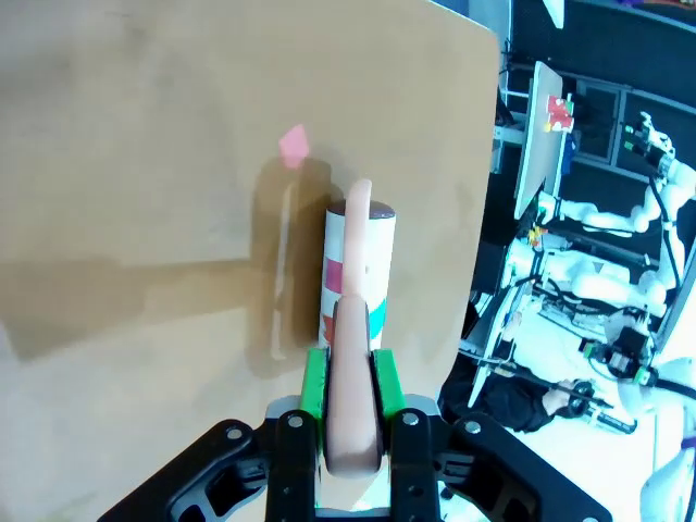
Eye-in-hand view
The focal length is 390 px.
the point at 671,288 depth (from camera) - 1.179 m.
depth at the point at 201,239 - 0.161 m.
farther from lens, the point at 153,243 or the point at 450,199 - The point at 450,199.
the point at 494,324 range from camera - 1.671 m.
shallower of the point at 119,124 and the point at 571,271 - The point at 119,124.
